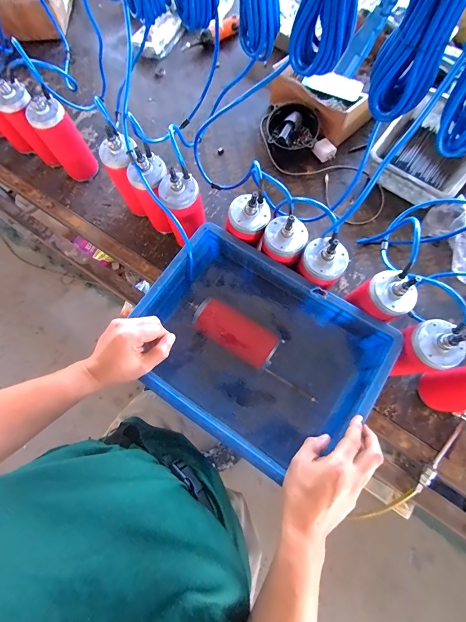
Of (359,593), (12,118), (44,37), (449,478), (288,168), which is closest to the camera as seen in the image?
(449,478)

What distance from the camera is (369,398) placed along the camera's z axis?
444mm

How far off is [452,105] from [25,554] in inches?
22.02

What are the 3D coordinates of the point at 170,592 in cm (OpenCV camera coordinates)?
(-5.2, 23.2, 24.0)

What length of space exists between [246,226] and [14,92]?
57.5cm

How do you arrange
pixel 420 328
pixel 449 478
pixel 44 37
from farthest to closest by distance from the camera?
pixel 44 37 > pixel 449 478 > pixel 420 328

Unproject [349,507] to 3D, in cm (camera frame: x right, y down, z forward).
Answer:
(15.1, 25.3, 37.7)

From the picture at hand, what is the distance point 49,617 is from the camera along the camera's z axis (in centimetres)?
16.9

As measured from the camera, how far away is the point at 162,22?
2.666 feet

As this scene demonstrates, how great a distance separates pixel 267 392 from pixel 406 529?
3.647ft

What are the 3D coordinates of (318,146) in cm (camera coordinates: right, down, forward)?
(20.9, -40.0, 71.1)

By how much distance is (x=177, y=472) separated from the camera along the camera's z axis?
407 millimetres

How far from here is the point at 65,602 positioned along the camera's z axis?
0.180 m

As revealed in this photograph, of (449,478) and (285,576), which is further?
(449,478)

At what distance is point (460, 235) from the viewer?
0.629 meters

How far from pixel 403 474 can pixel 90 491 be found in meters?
0.528

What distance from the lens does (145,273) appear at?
0.671 m

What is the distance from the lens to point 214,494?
0.431 m

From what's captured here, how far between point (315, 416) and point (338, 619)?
1.152m

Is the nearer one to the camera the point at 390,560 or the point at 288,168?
the point at 288,168

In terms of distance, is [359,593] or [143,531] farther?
[359,593]

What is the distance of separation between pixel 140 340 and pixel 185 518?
22.4 cm

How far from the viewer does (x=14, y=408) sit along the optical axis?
36.1cm
